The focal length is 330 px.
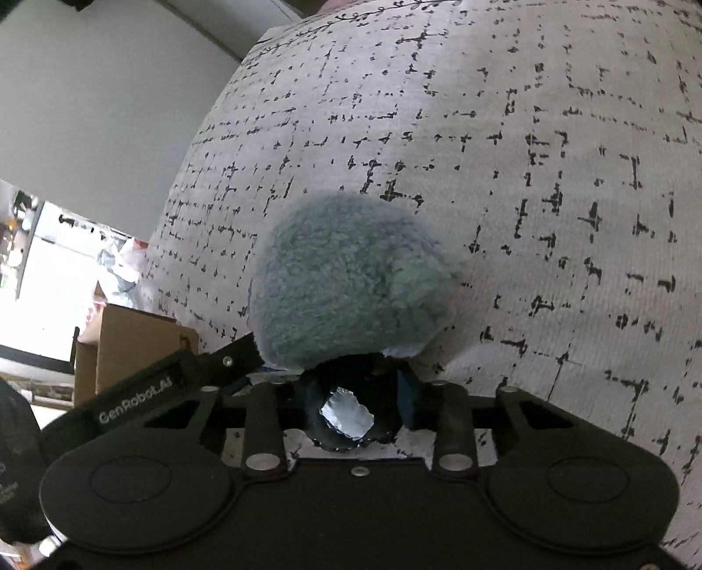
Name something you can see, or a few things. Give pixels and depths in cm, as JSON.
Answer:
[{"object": "plush", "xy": [351, 281], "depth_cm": 9.8}]

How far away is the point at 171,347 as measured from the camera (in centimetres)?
23.6

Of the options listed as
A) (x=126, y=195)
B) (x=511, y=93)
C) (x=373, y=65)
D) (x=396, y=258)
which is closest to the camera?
(x=396, y=258)

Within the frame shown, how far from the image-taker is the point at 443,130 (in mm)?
173

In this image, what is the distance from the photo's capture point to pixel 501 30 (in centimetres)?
16.2

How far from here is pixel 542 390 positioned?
10.8cm

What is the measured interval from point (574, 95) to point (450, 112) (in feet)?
0.255

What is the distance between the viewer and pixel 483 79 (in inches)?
6.47

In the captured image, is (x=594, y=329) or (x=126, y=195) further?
(x=126, y=195)

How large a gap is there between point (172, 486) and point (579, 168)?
18.1cm

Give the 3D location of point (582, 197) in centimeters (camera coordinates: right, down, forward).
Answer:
(9.9, -4.1, 11.8)

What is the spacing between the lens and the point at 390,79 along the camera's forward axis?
0.676 ft

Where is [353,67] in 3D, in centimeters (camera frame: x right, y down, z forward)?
(-0.6, -18.7, 23.0)

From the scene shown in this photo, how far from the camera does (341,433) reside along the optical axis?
0.126 meters

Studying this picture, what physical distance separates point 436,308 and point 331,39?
30.3 cm

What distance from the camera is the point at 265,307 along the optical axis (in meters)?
0.104

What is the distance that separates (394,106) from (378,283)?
16.1cm

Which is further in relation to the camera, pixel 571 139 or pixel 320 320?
pixel 571 139
